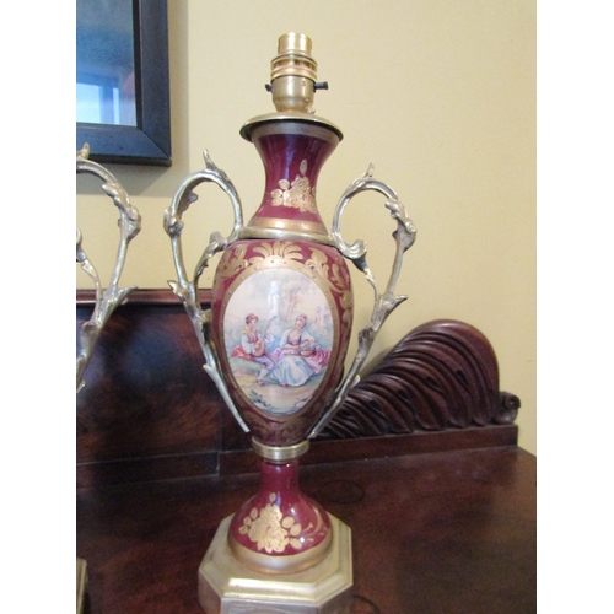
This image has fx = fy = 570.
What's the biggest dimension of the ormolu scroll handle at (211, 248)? About 21.3 centimeters
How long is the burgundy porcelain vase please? About 39.4 centimeters
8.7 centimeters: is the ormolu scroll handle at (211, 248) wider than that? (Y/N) N
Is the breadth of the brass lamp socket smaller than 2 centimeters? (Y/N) N
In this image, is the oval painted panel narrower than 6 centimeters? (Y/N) N
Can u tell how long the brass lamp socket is About 5.6 centimeters
